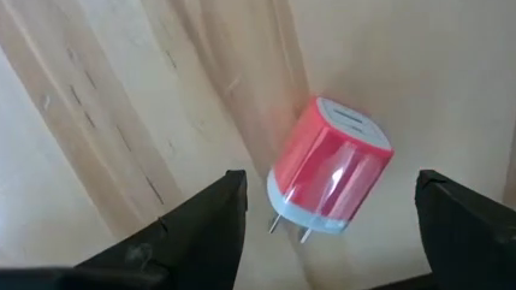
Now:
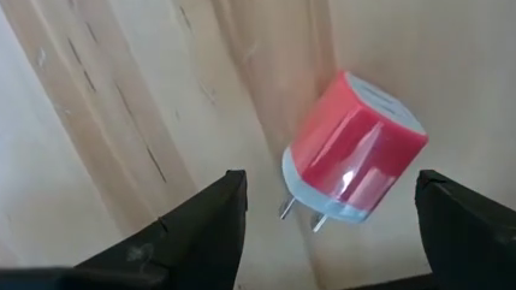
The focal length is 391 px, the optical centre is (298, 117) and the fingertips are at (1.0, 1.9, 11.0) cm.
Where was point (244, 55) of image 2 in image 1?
[226, 89]
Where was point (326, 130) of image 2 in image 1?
[302, 152]
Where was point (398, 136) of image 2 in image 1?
[365, 153]
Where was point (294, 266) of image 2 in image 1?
[288, 277]
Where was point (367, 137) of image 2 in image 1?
[337, 156]
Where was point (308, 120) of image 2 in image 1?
[287, 143]
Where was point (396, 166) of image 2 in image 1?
[366, 180]
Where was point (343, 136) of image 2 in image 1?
[315, 157]
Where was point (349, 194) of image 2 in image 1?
[329, 208]
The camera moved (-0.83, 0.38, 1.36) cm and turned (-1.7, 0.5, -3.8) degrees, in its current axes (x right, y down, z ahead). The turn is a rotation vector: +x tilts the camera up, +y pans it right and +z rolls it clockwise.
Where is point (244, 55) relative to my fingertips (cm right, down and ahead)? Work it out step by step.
In image 1: (226, 89)
Lens distortion: small
With the camera's turn undone = (226, 89) rotated by (1.7, -0.5, 3.8) degrees = (225, 72)
Disparity in x = 225 − 244 = -19 px
Pixels from centre = 225 − 298 = -73 px
Depth = (focal length × move right − pixels from centre × move ahead) / disparity = (391 × (-0.83) − (-73) × 1.36) / (-19) = (-324.53 − (-99.28)) / (-19) = -225.25 / (-19) = 11.9 cm
Right of the camera = (x − centre x) × depth / focal length = (244 − 298) × 11.9 / 391 = -1.6 cm
Down from the camera = (y − centre y) × depth / focal length = (55 − 117) × 11.9 / 391 = -1.9 cm
From the fingertips = (right, down, depth) − fingertips = (-1.6, -1.9, 11.9) − (1.0, 1.9, 11.0) = (-2.6, -3.8, 0.9) cm
Between the fingers? no
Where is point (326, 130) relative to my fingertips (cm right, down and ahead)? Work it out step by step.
In image 1: (302, 152)
Lens distortion: small
With the camera's turn undone = (302, 152) rotated by (1.7, -0.5, 3.8) degrees = (297, 140)
Disparity in x = 297 − 326 = -29 px
Pixels from centre = 297 − 298 = -1 px
Depth = (focal length × move right − pixels from centre × move ahead) / disparity = (391 × (-0.83) − (-1) × 1.36) / (-29) = (-324.53 − (-1.36)) / (-29) = -323.17 / (-29) = 11.1 cm
Right of the camera = (x − centre x) × depth / focal length = (326 − 298) × 11.1 / 391 = 0.8 cm
Down from the camera = (y − centre y) × depth / focal length = (130 − 117) × 11.1 / 391 = 0.4 cm
From the fingertips = (right, down, depth) − fingertips = (0.8, 0.4, 11.1) − (1.0, 1.9, 11.0) = (-0.2, -1.5, 0.1) cm
Between the fingers? maybe
